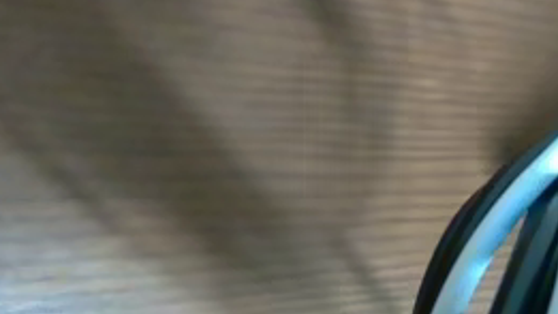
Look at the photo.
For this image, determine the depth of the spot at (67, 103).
6.9 in
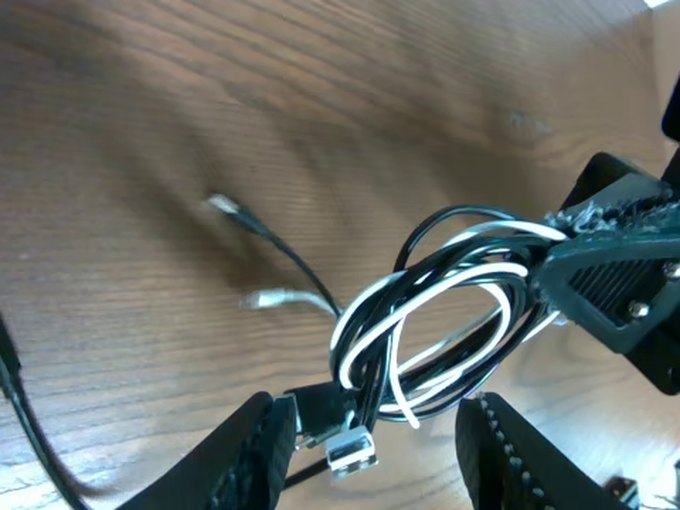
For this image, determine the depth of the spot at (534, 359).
17.7 in
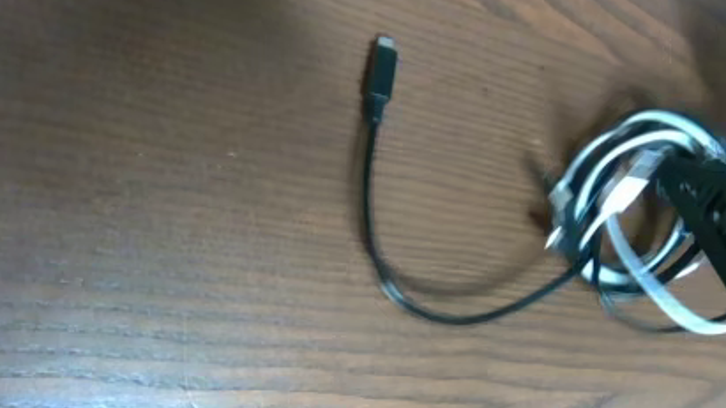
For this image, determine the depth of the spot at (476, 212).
10.2 in
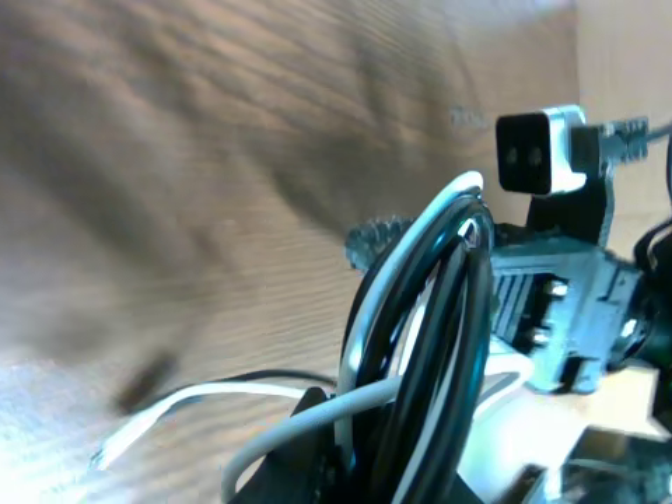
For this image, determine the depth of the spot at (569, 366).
7.5 in
